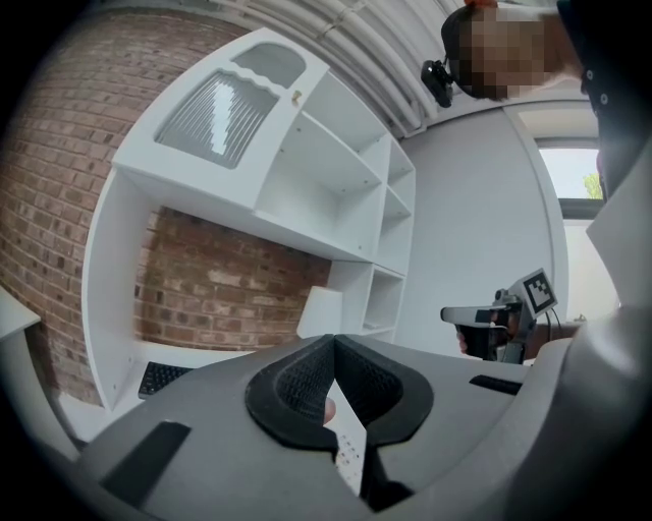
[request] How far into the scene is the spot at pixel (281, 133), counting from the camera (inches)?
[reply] 11.0 in.
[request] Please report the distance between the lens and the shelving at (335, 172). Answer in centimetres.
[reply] 56.6 cm.
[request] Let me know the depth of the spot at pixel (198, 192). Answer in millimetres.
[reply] 206 mm.
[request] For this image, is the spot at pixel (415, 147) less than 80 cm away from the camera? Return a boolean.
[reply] False
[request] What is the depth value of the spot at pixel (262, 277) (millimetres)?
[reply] 590 mm.
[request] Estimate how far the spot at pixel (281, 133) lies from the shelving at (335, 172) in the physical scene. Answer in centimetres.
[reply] 32.1 cm.
